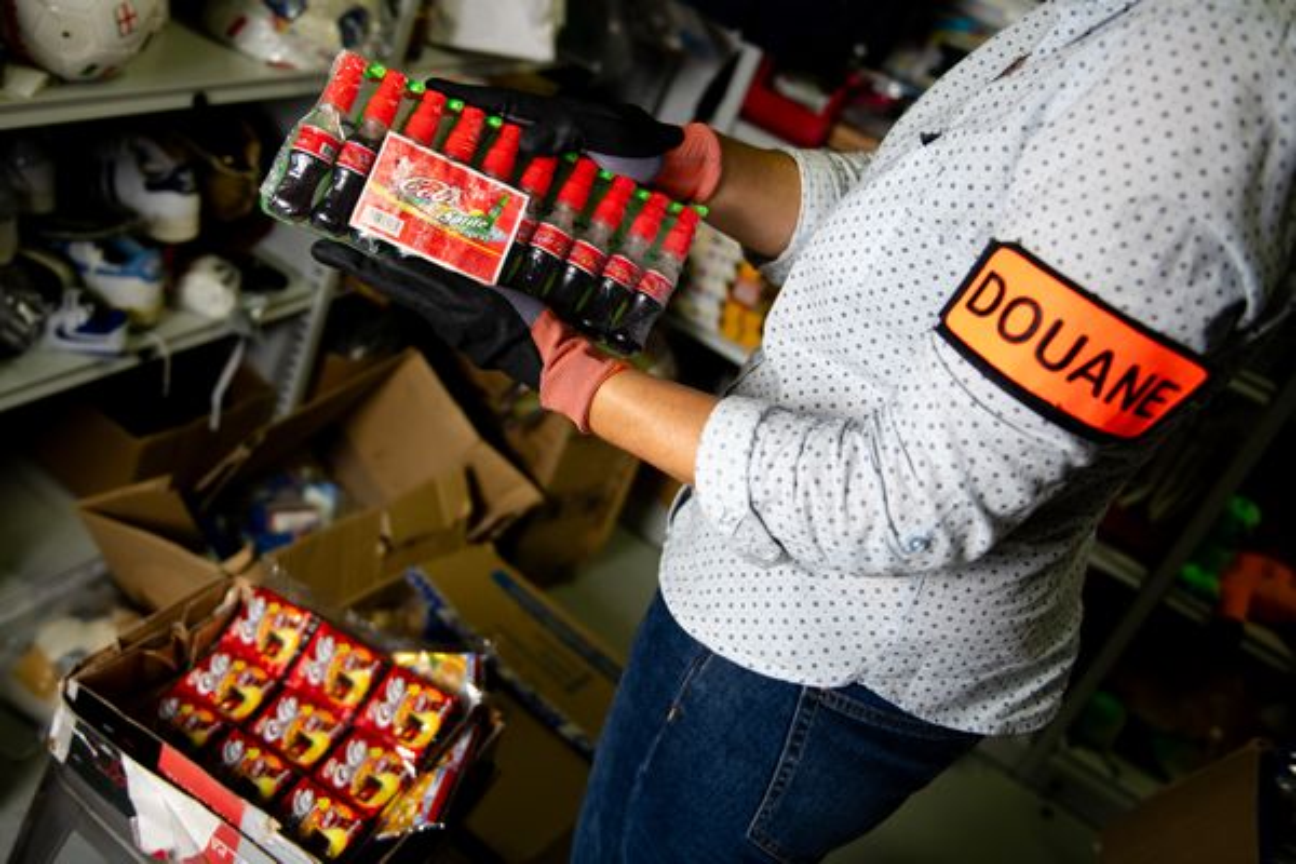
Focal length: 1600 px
Give your best guess for how wide the dark soda bottle @ column 318, row 141 is.

2.8cm

How big is the pack of soda bottles @ column 478, row 204 along its longest side?

25.9cm

The dark soda bottle @ column 318, row 141 and the black glove @ column 571, row 122: distance?

15.7cm

I'm curious how long the dark soda bottle @ column 318, row 141 is.

11.0cm

From the camera, how far is the pack of soda bottles @ column 478, row 204?

99.0cm

What's the distance to the dark soda bottle @ column 318, row 141 from the camera position?

98.2cm

